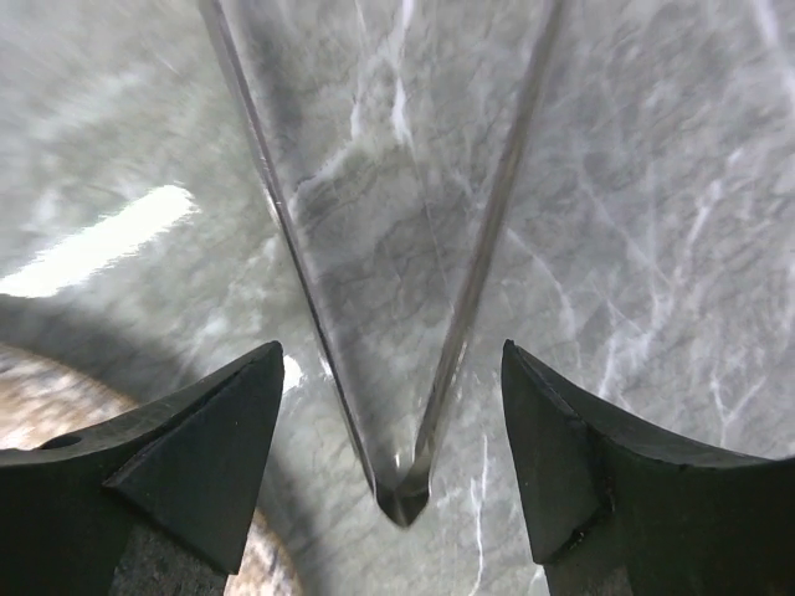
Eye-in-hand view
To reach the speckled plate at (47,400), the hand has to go left.
